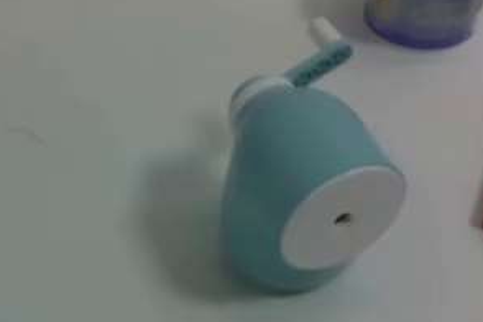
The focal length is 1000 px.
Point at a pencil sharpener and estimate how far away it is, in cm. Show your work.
Pixel: (301, 188)
Endpoints: (222, 205), (376, 143)
Apparent size = √((376 - 222)² + (205 - 143)²) = 166 px
True size ≈ 7.0 cm
Distance from the camera = focal length · true size / apparent size = 1000 · 7.0 / 166 = 42.2 cm
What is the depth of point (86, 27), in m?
0.603
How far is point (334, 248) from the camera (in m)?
0.420
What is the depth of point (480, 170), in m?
0.512
